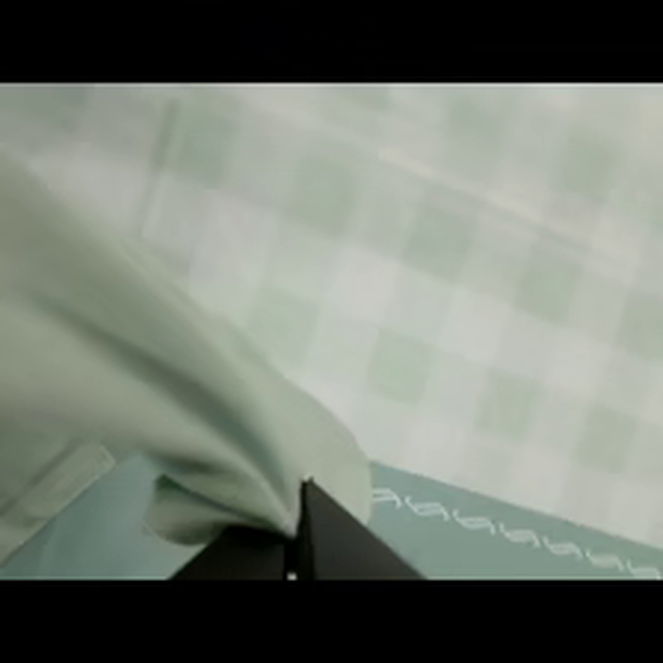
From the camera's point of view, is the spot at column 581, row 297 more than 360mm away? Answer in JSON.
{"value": true}
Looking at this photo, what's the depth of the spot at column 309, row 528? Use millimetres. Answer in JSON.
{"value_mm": 161}
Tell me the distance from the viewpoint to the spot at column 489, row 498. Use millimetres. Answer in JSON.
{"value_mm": 449}
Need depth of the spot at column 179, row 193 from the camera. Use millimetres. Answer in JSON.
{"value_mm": 386}
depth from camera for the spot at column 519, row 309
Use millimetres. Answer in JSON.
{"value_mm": 441}
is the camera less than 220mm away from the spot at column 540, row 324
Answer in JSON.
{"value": false}
